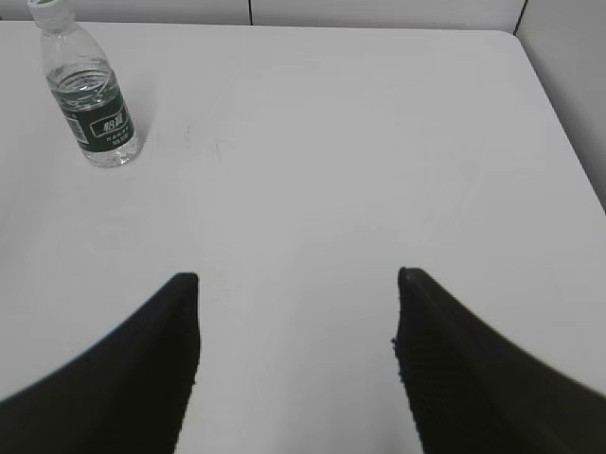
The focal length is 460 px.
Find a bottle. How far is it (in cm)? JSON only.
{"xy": [93, 105], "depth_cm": 42.1}
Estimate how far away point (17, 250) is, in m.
0.421
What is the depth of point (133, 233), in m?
0.435
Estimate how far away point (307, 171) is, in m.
0.489
